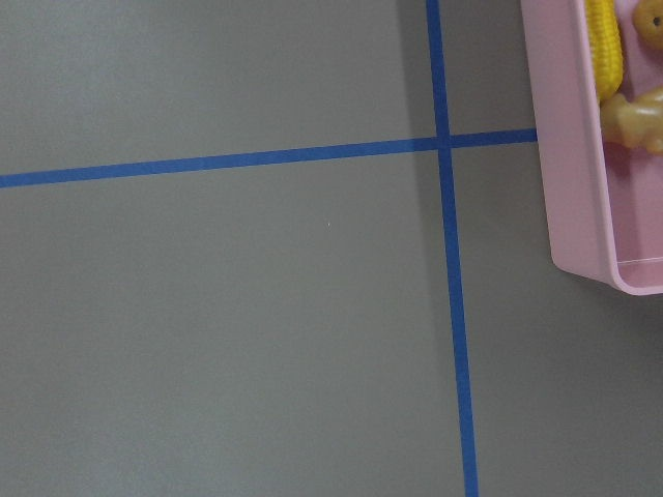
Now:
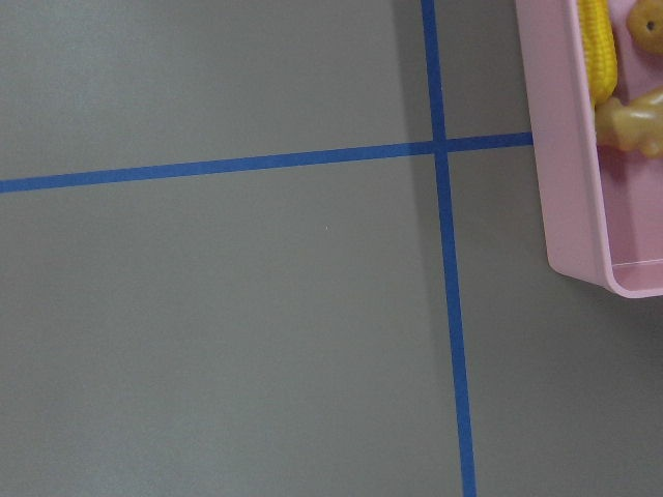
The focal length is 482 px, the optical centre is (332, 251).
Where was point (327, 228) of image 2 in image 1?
[330, 224]
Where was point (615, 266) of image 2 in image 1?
[621, 263]
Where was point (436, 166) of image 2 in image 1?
[439, 162]
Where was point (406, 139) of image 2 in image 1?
[410, 135]
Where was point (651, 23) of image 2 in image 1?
[657, 18]
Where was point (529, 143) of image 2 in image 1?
[533, 139]
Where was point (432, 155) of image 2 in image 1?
[435, 152]
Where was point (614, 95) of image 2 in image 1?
[620, 92]
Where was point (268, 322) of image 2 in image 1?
[270, 319]
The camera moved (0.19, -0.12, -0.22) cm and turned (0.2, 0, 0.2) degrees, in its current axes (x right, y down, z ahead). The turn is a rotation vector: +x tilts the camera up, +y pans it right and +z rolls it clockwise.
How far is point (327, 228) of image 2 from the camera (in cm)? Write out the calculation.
In image 1: (330, 224)
Lens distortion: small
Without the rotation = (330, 224) rotated by (-0.2, 0, -0.2) degrees = (330, 226)
Parallax in x = 330 - 327 = 3 px, too small to triangulate
Depth ~ 36.6 cm
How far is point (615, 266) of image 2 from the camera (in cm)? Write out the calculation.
In image 1: (621, 263)
Lens distortion: small
Without the rotation = (621, 263) rotated by (-0.2, 0, -0.2) degrees = (621, 264)
Parallax in x = 621 - 615 = 6 px, too small to triangulate
Depth ~ 35.1 cm
